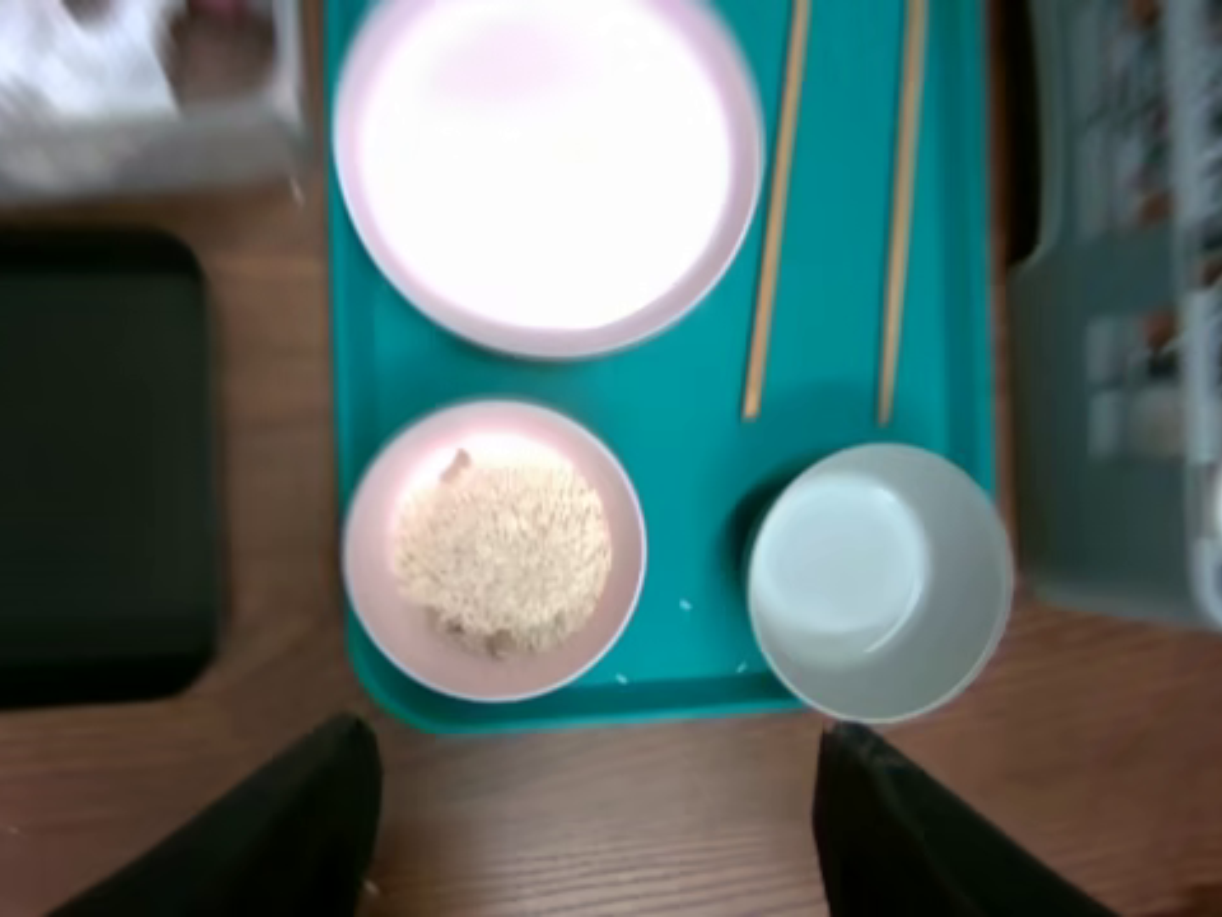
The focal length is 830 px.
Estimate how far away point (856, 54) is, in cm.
40.1
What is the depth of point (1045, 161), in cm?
38.6
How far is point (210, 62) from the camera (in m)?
0.357
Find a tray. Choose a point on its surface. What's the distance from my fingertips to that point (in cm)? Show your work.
Where the fingertips would meet: at (592, 755), depth ≈ 9.5 cm
Tray: at (653, 396), depth ≈ 38.7 cm
Ahead = object depth − fingertip depth = 38.7 − 9.5 = 29.2 cm
Right of the fingertips ≈ 2.5 cm
Down from the fingertips ≈ -6.5 cm
Straight-line distance = √(ahead² + right² + down²) = √(29.2² + 2.5² + (-6.5)²) = 30.0 cm
